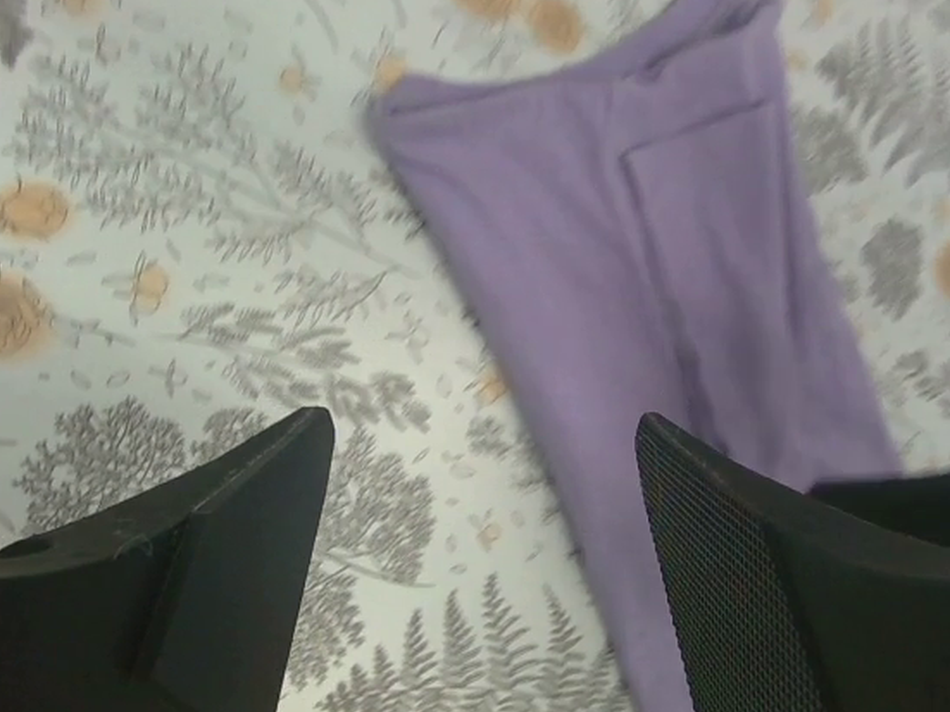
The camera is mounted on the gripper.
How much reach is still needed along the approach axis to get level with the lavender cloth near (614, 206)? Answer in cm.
Close to 17.1 centimeters.
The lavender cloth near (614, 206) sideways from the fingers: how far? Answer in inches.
My estimate is 2.4 inches right.
